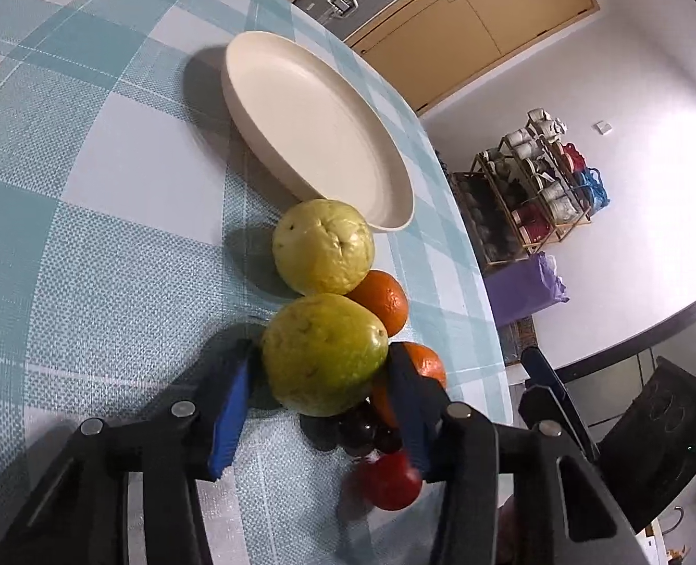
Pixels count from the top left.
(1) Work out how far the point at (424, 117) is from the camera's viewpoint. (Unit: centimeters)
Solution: 242.4 cm.
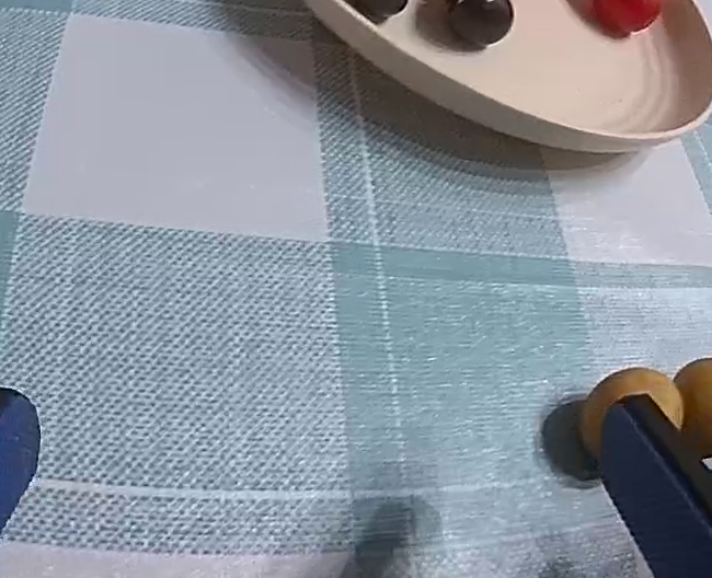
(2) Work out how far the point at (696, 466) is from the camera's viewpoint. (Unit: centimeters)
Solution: 9.2 cm.
